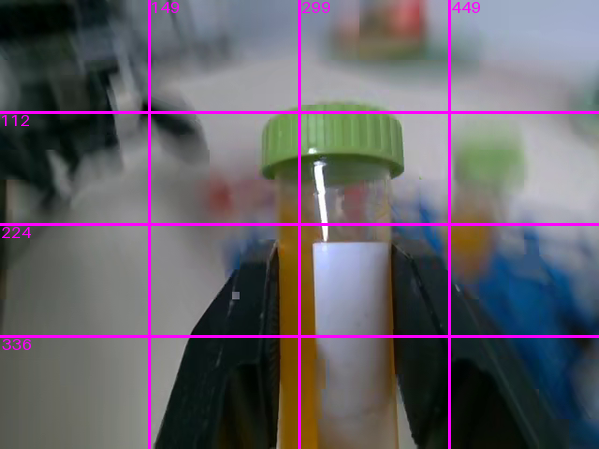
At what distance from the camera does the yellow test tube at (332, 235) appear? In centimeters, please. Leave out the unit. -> 7.9
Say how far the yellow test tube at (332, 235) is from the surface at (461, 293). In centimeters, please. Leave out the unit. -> 2.7
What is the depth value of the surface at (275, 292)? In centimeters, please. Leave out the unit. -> 7.9
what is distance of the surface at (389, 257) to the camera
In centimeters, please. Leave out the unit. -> 8.4
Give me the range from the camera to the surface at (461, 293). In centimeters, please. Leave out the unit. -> 6.8
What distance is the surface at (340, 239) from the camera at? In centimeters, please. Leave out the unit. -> 7.9
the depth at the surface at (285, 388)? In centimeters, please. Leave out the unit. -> 8.2
